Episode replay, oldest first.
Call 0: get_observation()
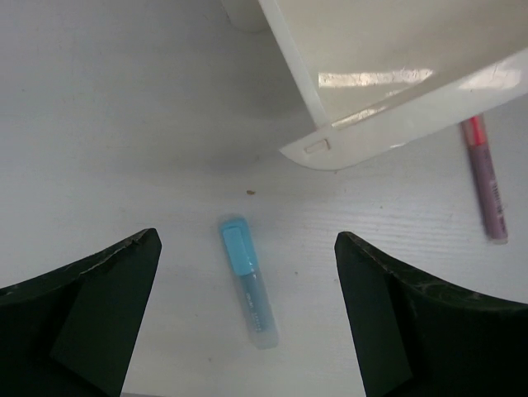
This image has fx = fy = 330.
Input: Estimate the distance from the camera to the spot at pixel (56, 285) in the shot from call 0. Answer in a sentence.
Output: The camera is 83 millimetres from the spot at pixel (56, 285) in the shot from call 0.
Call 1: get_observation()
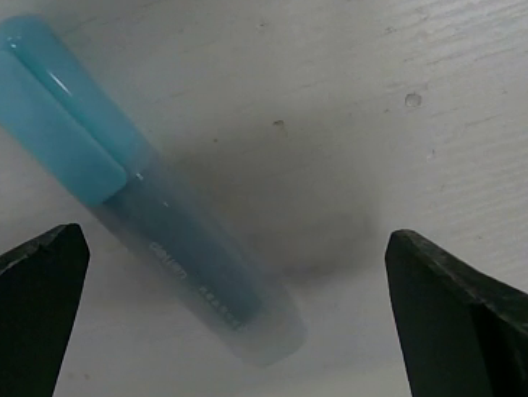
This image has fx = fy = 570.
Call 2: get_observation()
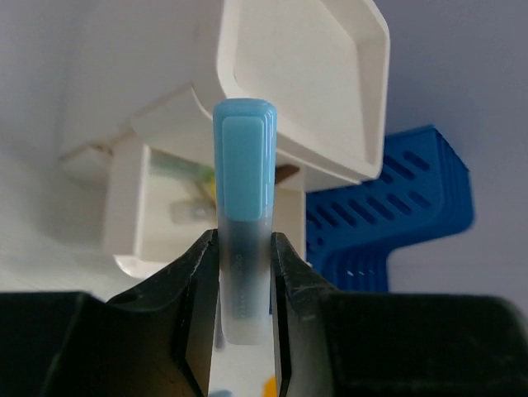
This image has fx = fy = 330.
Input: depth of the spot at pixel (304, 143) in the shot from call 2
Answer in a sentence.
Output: It's roughly 260 millimetres from the lens.
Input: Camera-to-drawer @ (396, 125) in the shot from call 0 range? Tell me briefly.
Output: Maybe 110 millimetres.
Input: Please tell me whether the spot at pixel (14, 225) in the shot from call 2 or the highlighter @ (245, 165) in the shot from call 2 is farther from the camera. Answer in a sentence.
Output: My answer is the spot at pixel (14, 225) in the shot from call 2.
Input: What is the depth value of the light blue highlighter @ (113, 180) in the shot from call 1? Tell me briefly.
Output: Looks like 137 millimetres.
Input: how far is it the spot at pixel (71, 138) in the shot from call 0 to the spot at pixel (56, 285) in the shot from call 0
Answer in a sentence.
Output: That's roughly 240 millimetres.
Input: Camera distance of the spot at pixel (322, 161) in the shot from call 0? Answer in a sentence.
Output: I'd say 115 millimetres.
